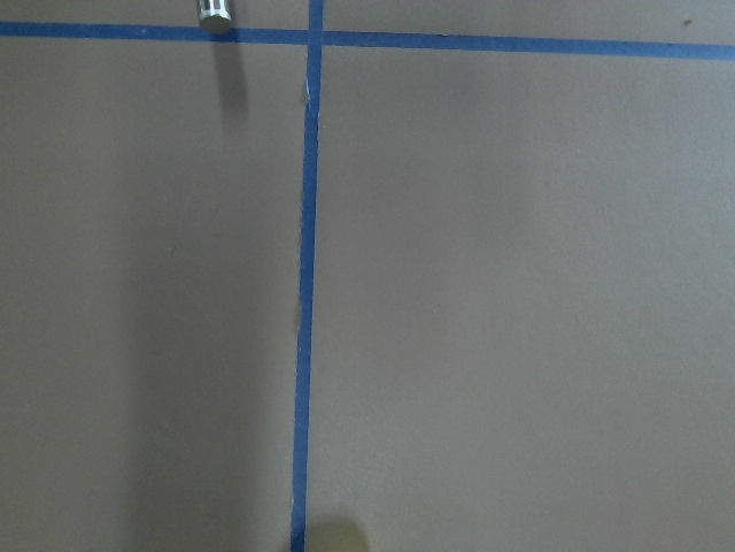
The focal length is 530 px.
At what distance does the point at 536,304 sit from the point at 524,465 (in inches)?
4.42

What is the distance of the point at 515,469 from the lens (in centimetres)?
36.9

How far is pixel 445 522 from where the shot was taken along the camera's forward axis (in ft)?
1.210

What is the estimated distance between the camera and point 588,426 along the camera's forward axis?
0.370 metres

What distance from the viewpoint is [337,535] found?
1.207 feet

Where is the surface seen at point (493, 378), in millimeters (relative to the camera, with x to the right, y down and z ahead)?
(86, 73, 369)

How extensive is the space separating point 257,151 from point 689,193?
0.990 feet

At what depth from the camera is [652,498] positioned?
371 millimetres

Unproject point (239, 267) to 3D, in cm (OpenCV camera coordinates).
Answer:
(-8.9, -0.5, 36.6)

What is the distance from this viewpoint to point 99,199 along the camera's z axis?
36.5 centimetres

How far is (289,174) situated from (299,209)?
0.083 ft

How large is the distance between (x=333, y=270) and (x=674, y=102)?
0.870 feet

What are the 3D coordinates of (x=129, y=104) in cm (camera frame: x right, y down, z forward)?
(-16.5, -11.7, 36.5)

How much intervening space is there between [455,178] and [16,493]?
373 millimetres

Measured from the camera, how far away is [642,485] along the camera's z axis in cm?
37.1

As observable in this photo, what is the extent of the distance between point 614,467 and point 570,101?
25.7 centimetres

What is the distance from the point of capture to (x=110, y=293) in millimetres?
365

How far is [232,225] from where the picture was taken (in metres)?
0.366
